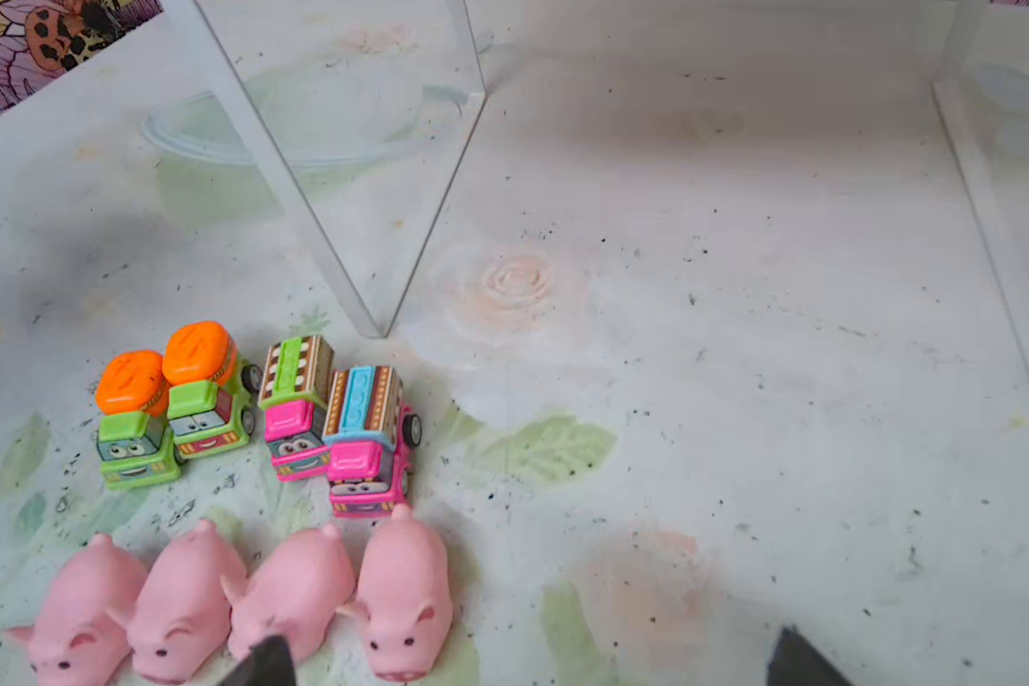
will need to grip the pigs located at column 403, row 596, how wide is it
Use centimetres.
Around 3cm.
